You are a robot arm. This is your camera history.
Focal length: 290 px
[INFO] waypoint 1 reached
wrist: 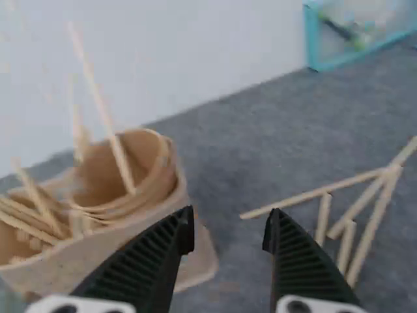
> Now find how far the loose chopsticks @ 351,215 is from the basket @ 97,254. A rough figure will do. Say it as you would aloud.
two hundred fifty-seven millimetres
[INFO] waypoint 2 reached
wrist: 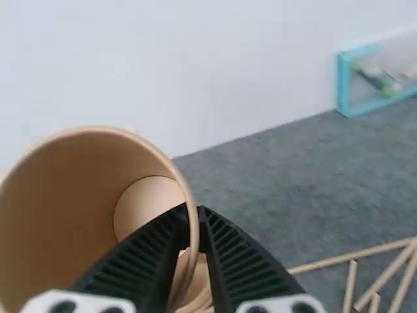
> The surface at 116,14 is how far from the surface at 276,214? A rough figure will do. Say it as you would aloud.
three hundred forty-three millimetres
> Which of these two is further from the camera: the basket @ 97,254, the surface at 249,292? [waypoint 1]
the surface at 249,292
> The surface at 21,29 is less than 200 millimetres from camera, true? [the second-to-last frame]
no
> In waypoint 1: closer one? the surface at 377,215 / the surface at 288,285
the surface at 288,285
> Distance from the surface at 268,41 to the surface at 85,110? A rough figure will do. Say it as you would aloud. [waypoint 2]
two hundred ninety-five millimetres
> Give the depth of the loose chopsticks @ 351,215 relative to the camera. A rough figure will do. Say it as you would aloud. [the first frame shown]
three hundred twenty millimetres
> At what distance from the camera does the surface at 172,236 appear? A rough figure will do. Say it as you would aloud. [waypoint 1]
one hundred eight millimetres
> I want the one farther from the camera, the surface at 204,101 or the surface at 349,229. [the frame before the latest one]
the surface at 204,101
